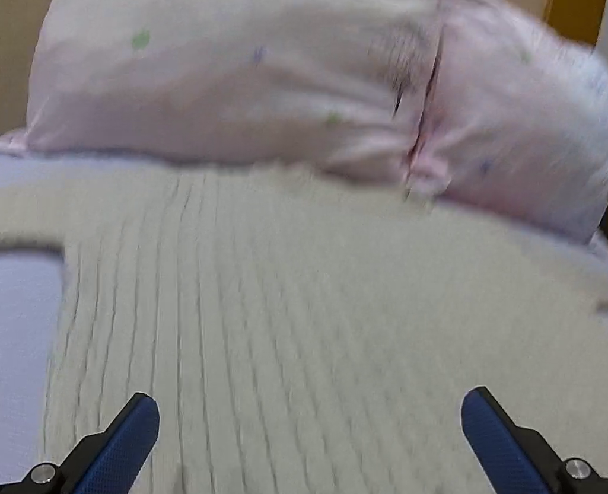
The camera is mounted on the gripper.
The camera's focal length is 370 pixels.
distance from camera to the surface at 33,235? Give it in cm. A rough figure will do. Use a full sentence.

The range from the camera to the surface at 33,235 is 23 centimetres.

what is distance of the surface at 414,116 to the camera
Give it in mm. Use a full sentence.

From where the picture was taken, the surface at 414,116 is about 475 millimetres away.

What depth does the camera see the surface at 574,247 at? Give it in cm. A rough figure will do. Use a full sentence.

From where the picture was taken, the surface at 574,247 is about 54 centimetres away.

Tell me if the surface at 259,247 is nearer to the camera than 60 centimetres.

Yes

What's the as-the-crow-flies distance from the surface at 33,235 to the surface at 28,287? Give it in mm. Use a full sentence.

The estimated distance from the surface at 28,287 to the surface at 33,235 is 58 millimetres.

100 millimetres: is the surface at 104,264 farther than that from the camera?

Yes

